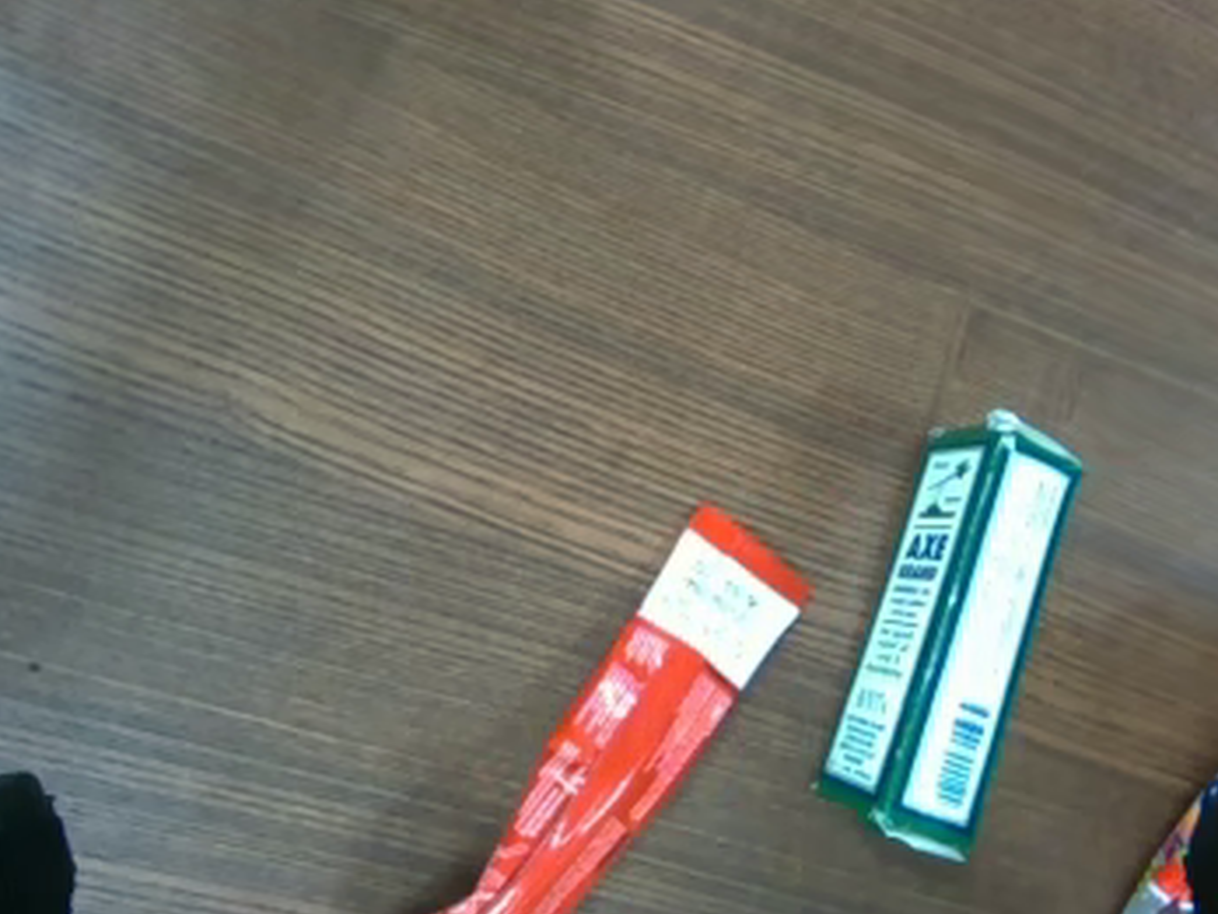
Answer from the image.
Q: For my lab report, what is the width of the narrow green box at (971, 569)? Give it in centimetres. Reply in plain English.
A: Something like 3.6 centimetres.
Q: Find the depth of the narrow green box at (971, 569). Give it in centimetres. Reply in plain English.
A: I'd say 26.1 centimetres.
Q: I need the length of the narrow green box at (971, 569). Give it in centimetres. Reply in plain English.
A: 9.8 centimetres, roughly.
